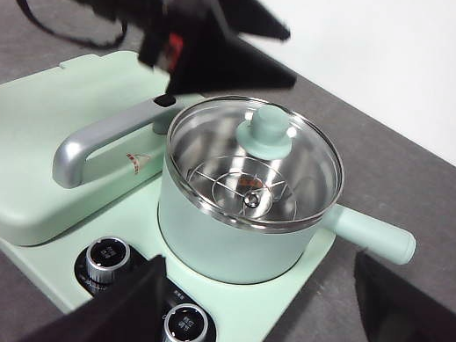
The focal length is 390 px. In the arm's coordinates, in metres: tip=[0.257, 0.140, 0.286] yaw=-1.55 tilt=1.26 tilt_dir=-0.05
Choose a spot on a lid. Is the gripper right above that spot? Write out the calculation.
Lid: pixel (246, 181)
Going straight down, the gripper lands: below the picture
Offset right in the picture ≈ 0.022 m
Offset up in the picture ≈ 0.224 m
Picture right, in the arm's axes = (cos(yaw), sin(yaw)) = (cos(-1.55), sin(-1.55)) = (0.021, -1.000)
Picture up, in the arm's axes = (-sin(yaw), cos(yaw)) = (1.000, 0.021)
Move = offset right × picture right + offset up × picture up = 0.022 × (0.021, -1.000) + 0.224 × (1.000, 0.021) = (0.224, -0.017) m
Goal = tip + move = (0.257, 0.140) + (0.224, -0.017) = (0.481, 0.123) m
Distance to move = √(0.224² + (-0.017)²) = 0.225 m
Lined up (within 0.02 m)? 0.225 ≥ 0.02, so no
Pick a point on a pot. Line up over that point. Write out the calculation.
Pot: pixel (273, 159)
Going straight down, the gripper lands: below the picture
Offset right in the picture ≈ 0.031 m
Offset up in the picture ≈ 0.177 m
Picture right, in the arm's axes = (cos(yaw), sin(yaw)) = (cos(-1.55), sin(-1.55)) = (0.021, -1.000)
Picture up, in the arm's axes = (-sin(yaw), cos(yaw)) = (1.000, 0.021)
Move = offset right × picture right + offset up × picture up = 0.031 × (0.021, -1.000) + 0.177 × (1.000, 0.021) = (0.178, -0.027) m
Goal = tip + move = (0.257, 0.140) + (0.178, -0.027) = (0.435, 0.113) m
Distance to move = √(0.178² + (-0.027)²) = 0.180 m
Lined up to begin with (within 0.02 m)? 0.180 ≥ 0.02, so no
